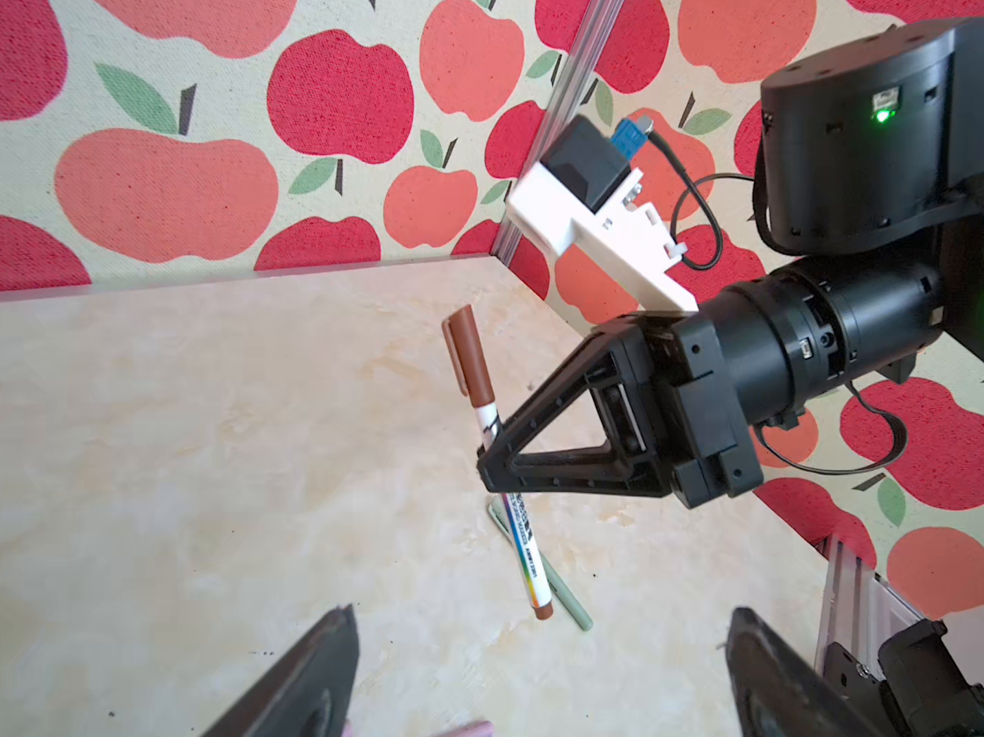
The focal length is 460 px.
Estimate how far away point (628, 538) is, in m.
0.505
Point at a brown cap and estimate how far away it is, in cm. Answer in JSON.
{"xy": [461, 325], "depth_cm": 17.9}
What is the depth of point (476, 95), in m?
0.677
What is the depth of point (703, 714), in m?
0.397
